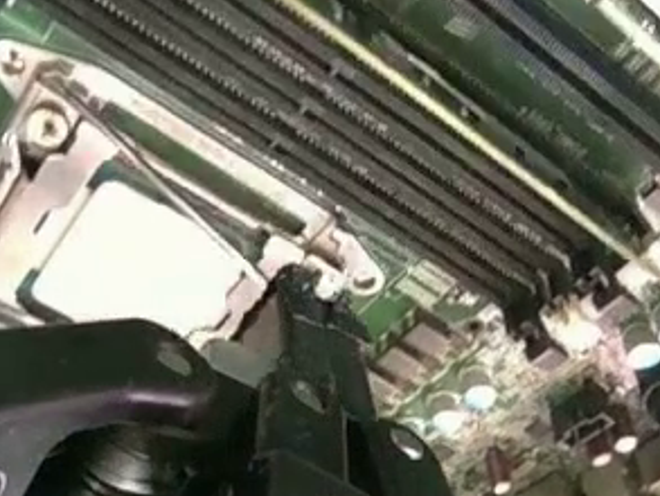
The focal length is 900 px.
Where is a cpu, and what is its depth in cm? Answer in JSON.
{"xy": [131, 251], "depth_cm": 20.7}
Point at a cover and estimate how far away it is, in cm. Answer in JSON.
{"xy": [30, 181], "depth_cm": 19.8}
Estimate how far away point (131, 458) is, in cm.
10.8
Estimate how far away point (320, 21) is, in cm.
13.9
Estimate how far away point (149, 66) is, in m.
0.179
